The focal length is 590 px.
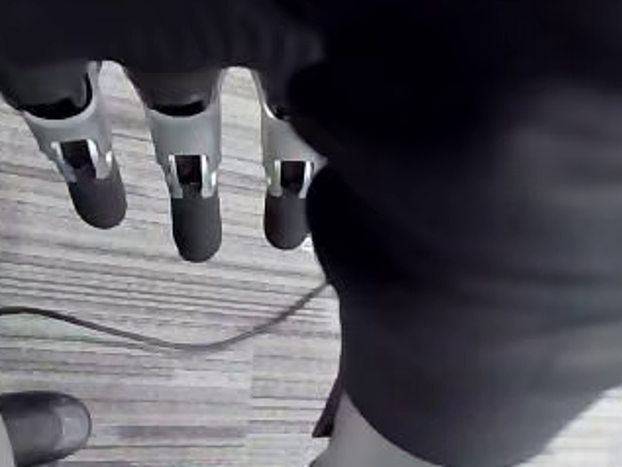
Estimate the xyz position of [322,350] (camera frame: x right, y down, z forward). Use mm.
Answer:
(13, 138, 688)

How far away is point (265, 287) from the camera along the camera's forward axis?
0.668 meters

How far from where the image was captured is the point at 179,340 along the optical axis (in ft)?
2.020

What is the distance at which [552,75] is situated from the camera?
0.202 feet

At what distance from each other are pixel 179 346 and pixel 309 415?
17.3cm

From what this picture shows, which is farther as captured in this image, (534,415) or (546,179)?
(534,415)

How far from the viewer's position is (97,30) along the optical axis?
3.38 inches

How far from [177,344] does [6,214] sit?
21.1 centimetres

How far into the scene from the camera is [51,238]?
588 millimetres

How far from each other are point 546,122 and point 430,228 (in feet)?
0.059

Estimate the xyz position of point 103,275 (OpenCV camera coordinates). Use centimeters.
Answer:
(-21.4, 4.4, 59.7)

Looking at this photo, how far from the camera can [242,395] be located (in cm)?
63.4

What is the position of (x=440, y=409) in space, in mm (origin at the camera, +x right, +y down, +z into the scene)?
(22, 30, 101)

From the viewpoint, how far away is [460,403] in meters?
0.098

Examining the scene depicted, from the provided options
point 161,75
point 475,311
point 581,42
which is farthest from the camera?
point 161,75

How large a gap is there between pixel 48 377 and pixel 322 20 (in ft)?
1.885

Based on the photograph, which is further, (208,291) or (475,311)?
(208,291)

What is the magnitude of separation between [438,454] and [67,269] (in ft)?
1.787

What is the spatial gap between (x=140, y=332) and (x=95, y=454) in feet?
0.429

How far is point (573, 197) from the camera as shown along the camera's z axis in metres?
0.070

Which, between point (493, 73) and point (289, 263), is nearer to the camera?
point (493, 73)

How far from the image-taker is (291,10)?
0.072 meters

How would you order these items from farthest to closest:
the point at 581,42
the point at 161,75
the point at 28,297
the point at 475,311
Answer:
the point at 28,297
the point at 161,75
the point at 475,311
the point at 581,42
